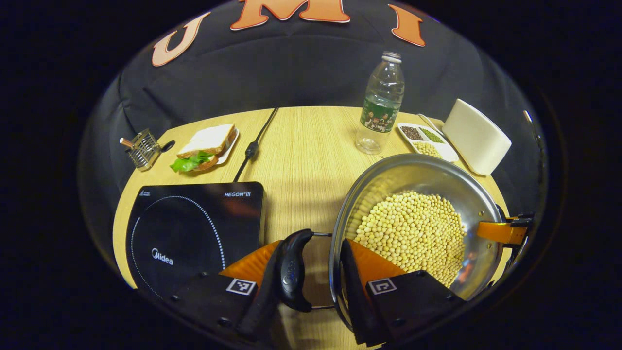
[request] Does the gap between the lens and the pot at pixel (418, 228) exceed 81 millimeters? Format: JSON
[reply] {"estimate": true}
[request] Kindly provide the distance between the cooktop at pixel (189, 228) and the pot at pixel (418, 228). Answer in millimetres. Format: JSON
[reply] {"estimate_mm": 312}
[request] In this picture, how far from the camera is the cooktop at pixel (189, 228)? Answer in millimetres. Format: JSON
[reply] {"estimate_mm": 142}
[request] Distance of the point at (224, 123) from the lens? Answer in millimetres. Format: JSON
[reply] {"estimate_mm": 416}
